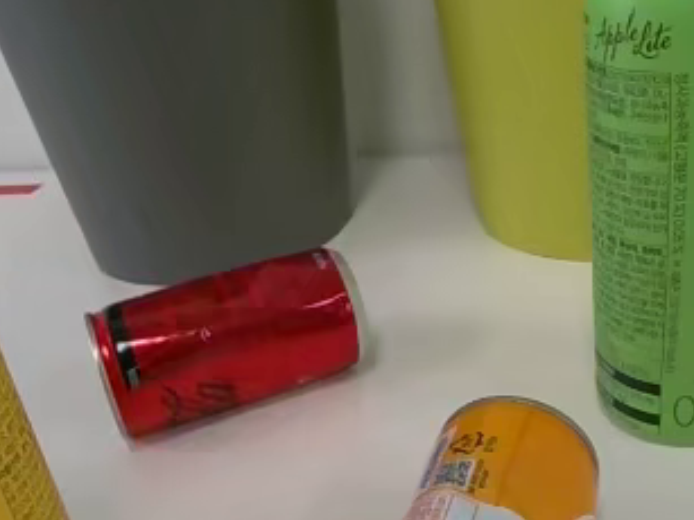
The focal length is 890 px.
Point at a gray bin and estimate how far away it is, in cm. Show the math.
Location: (170, 19)
Endpoints: (2, 53), (335, 25)
Span in pixels = √((335 - 2)² + (53 - 25)²) = 334 px
Actual span ≈ 16.7 cm
Depth = focal length × actual span / span in pixels = 890 × 16.7 / 334 = 44.5 cm
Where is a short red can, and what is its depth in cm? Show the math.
Location: (195, 349)
Endpoints: (105, 378), (357, 298)
Span in pixels = √((357 - 105)² + (378 - 298)²) = 264 px
Actual span ≈ 10.1 cm
Depth = focal length × actual span / span in pixels = 890 × 10.1 / 264 = 34.0 cm
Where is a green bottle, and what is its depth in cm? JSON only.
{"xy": [690, 39], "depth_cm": 24.9}
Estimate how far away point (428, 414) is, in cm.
35.4
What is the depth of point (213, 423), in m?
0.364
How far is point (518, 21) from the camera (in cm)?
40.2
